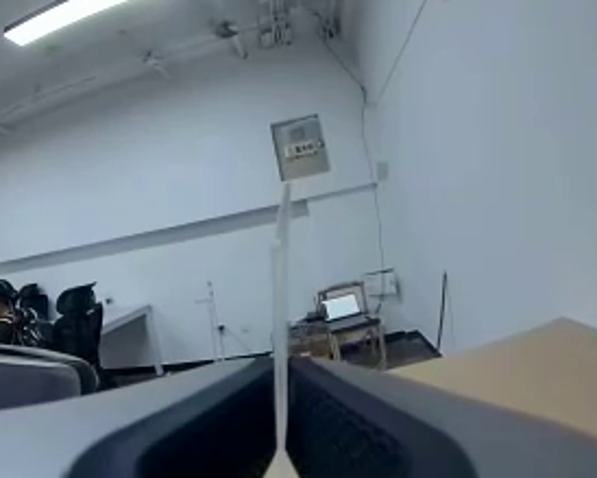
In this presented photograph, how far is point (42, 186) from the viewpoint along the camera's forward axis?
117.90 inches

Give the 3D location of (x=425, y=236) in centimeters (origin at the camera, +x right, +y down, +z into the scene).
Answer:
(86.5, -0.6, 216.7)

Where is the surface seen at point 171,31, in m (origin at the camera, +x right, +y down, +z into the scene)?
(-1.150, -1.859, 2.491)

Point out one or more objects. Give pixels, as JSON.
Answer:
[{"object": "card", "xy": [279, 287]}]

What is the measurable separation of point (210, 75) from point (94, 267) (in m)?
2.324

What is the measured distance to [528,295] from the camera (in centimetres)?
112.2

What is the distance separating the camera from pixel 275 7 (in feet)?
7.511

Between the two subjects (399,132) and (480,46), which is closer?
(480,46)

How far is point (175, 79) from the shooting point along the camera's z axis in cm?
286.1

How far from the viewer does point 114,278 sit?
10.298 feet

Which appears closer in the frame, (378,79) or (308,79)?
(378,79)

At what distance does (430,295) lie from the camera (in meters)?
2.326

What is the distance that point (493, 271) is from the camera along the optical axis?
4.451 feet

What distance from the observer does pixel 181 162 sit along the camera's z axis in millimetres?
2933

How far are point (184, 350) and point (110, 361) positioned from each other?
2.944ft

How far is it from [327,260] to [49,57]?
3.354m

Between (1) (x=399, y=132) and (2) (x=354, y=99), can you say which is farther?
(2) (x=354, y=99)

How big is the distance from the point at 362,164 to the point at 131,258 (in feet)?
8.026
